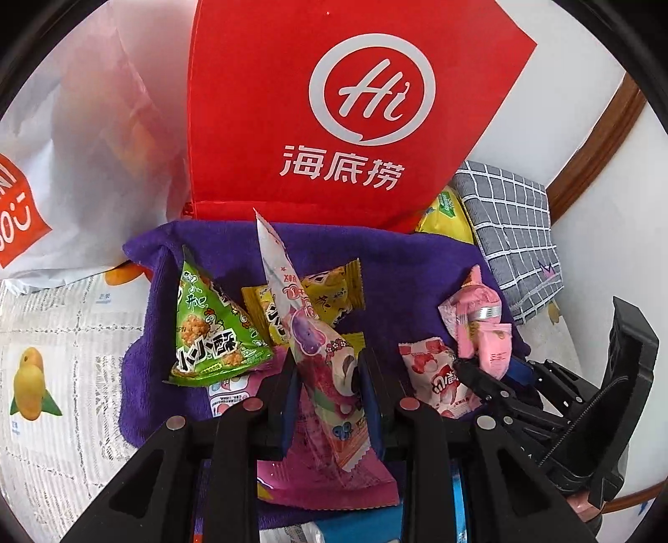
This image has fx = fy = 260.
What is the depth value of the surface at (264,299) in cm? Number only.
17.3

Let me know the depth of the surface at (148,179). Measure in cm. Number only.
14.3

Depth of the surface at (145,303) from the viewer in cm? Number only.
16.5

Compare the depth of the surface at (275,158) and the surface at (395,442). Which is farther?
surface at (275,158)

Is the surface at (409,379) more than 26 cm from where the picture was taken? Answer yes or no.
No.

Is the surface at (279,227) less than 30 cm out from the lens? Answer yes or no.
Yes.

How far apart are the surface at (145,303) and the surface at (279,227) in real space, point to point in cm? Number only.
12.6

